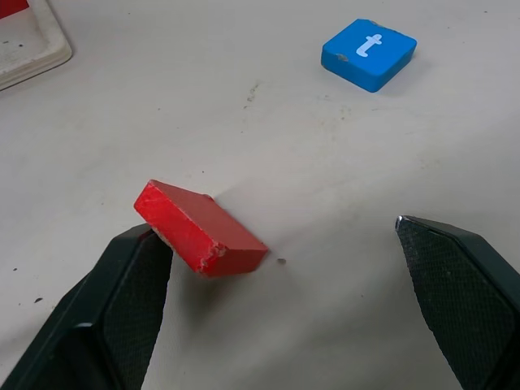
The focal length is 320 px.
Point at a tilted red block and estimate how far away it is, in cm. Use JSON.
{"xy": [200, 229], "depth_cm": 7.4}
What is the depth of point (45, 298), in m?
0.10
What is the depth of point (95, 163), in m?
0.13
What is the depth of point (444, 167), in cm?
11.5
